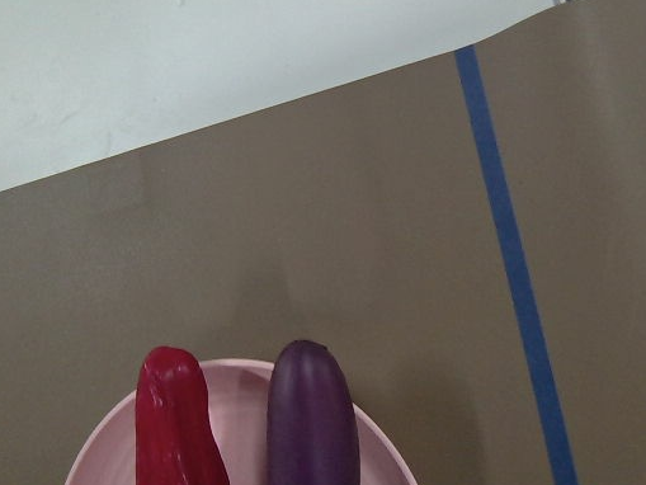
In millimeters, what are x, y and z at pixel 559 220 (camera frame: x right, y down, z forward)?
(112, -11, 274)

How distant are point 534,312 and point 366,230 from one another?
9.3cm

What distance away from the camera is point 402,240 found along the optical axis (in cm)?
29.8

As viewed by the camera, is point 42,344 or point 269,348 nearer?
point 269,348

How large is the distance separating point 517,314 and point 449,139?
0.307 ft

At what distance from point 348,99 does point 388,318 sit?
0.389 ft

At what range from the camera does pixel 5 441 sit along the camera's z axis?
0.359 metres

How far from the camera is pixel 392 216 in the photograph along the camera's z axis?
301 millimetres

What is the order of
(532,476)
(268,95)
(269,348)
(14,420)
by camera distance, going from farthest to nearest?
(268,95)
(14,420)
(269,348)
(532,476)

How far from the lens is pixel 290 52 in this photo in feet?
1.448

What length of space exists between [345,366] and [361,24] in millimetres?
253

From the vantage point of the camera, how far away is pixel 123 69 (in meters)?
0.491

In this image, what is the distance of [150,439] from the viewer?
26.5cm

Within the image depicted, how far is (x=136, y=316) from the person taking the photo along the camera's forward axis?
1.123ft

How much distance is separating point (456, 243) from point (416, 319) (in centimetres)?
4.2

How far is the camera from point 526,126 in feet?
0.937

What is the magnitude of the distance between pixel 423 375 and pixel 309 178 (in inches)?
4.71

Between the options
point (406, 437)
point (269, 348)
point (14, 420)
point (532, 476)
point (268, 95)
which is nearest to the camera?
point (532, 476)

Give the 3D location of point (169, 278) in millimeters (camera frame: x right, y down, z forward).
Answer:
(-87, 21, 339)

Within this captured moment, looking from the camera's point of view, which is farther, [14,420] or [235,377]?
[14,420]

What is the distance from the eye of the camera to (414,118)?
30.5 centimetres

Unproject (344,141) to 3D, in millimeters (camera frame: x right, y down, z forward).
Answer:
(12, -54, 316)

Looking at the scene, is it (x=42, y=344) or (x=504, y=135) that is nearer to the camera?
(x=504, y=135)
